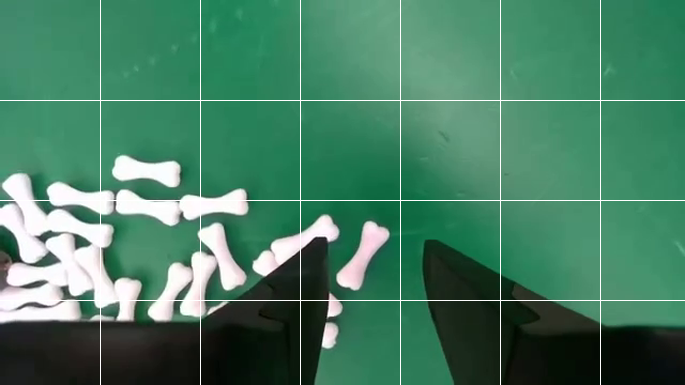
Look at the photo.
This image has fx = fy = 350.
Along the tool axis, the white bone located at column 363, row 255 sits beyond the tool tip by 0.4 inches.
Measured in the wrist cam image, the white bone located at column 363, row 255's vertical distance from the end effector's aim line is 0.3 inches down.
